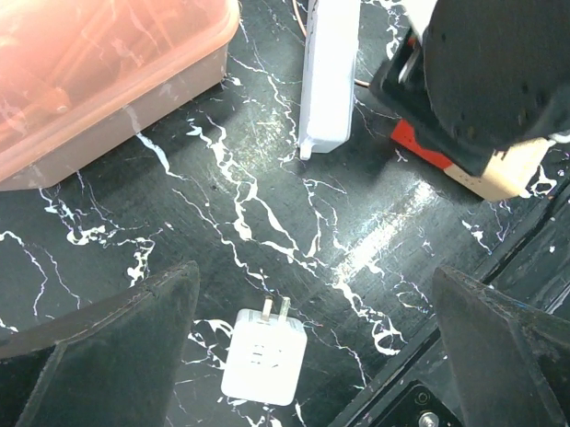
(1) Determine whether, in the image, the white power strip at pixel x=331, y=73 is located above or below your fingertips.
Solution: above
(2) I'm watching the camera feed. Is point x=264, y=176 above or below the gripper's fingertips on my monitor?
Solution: above
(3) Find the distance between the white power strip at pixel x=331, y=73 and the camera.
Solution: 28.4 cm
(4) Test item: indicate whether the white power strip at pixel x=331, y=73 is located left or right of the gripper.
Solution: right
